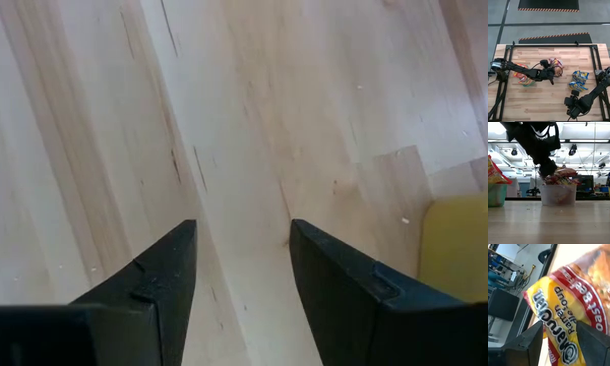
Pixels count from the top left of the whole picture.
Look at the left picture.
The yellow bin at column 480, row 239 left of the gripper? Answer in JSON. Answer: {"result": false}
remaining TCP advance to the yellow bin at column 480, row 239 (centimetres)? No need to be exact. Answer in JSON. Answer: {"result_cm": 3}
